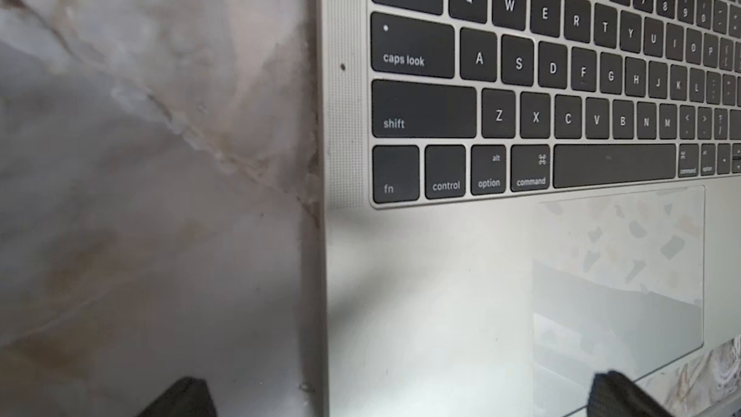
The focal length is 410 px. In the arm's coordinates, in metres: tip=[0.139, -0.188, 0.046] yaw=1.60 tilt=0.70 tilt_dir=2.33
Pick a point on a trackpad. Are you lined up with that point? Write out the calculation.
Trackpad: at (619, 290)
Spot straight below the gripper: (348, 346)
Gap right in the image ~ 0.136 m
Gap up in the image ~ -0.008 m (measured parallel to the ground, though from here the point appears above the landing spot)
Image right, in the arm's axes = (cos(yaw), sin(yaw)) = (cos(1.60), sin(1.60)) = (-0.029, 1.000)
Image up, in the arm's axes = (-sin(yaw), cos(yaw)) = (-1.000, -0.029)
Move = gap right * image right + gap up * image up = 0.136 * (-0.029, 1.000) + (-0.008) * (-1.000, -0.029) = (0.004, 0.136) m
New position = tip + move = (0.139, -0.188) + (0.004, 0.136) = (0.143, -0.052) m
Distance to move = sqrt(0.004**2 + 0.136**2) = 0.136 m
Lined up (within 0.02 m)? 0.136 >= 0.02, so no
